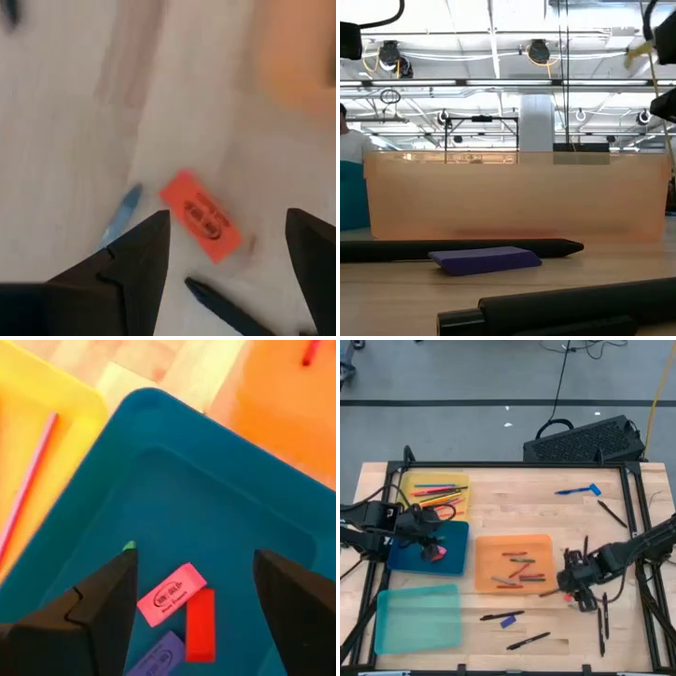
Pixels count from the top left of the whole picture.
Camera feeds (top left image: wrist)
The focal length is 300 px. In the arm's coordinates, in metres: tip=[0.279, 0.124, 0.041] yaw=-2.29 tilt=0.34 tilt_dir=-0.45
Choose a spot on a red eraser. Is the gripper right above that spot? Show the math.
Red eraser: pixel (199, 215)
Spot straight below the gripper: (227, 201)
Offset right in the image ≈ -0.015 m
Offset up in the image ≈ -0.007 m
Image right, in the arm's axes = (cos(yaw), sin(yaw)) = (cos(-2.29), sin(-2.29)) = (-0.659, -0.752)
Image up, in the arm's axes = (-sin(yaw), cos(yaw)) = (0.752, -0.659)
Move = offset right × image right + offset up × image up = -0.015 × (-0.659, -0.752) + (-0.007) × (0.752, -0.659) = (0.005, 0.016) m
Target = tip + move = (0.279, 0.124) + (0.005, 0.016) = (0.284, 0.140) m
Length of the move = √(0.005² + 0.016²) = 0.017 m
Lined up (within 0.02 m)? 0.017 < 0.02, so yes
